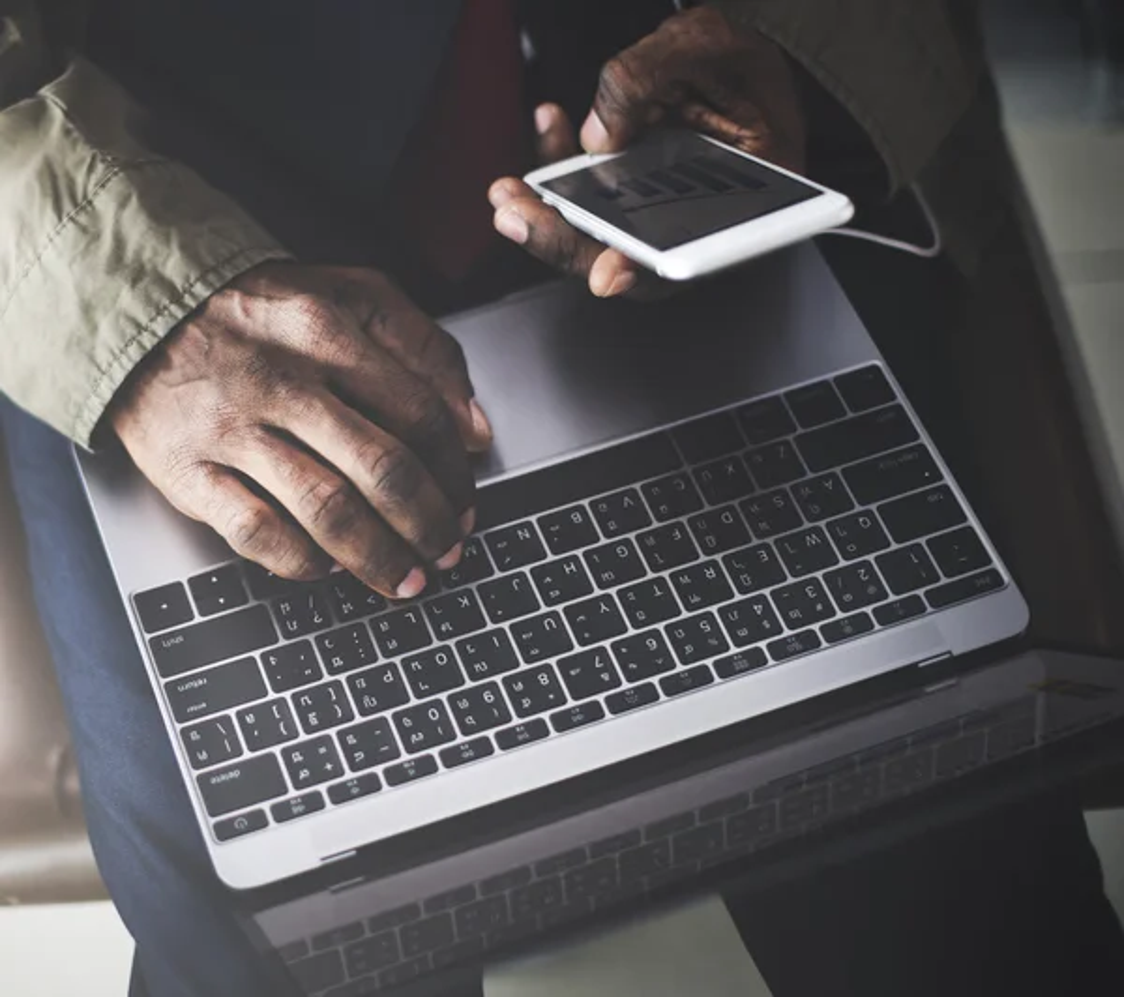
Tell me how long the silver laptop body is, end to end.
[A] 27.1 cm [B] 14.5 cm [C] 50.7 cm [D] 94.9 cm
A
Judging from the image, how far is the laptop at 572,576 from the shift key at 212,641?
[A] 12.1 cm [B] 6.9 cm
A
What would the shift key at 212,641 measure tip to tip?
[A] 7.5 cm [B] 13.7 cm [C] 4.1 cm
C
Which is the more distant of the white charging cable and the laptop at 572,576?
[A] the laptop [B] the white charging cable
B
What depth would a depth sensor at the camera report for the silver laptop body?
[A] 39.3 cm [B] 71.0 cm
B
